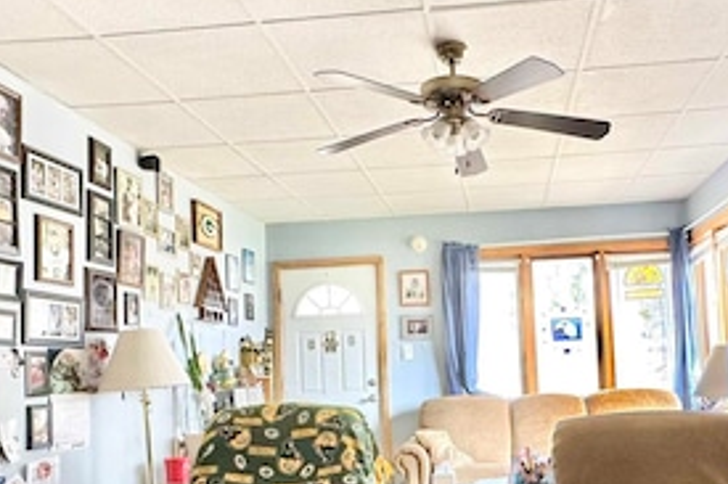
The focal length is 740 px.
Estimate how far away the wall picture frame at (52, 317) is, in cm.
320.6
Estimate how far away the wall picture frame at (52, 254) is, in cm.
324.3
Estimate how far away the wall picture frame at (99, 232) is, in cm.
366.4
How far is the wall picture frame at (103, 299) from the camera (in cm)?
360.2
